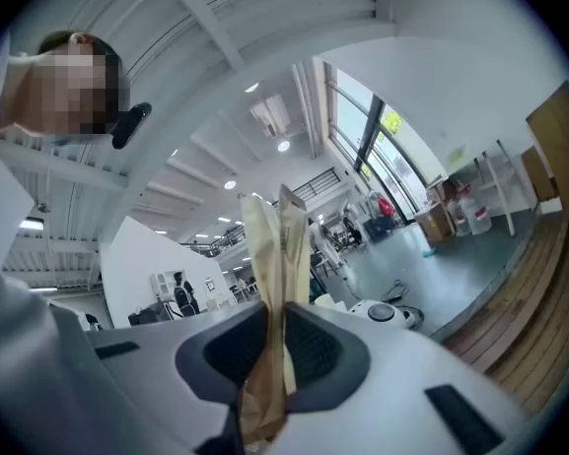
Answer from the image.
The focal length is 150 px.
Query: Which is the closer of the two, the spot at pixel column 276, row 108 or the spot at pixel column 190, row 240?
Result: the spot at pixel column 276, row 108
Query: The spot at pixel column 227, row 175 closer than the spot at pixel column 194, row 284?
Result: no
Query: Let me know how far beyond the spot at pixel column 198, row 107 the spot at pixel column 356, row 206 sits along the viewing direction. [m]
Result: 5.4 m
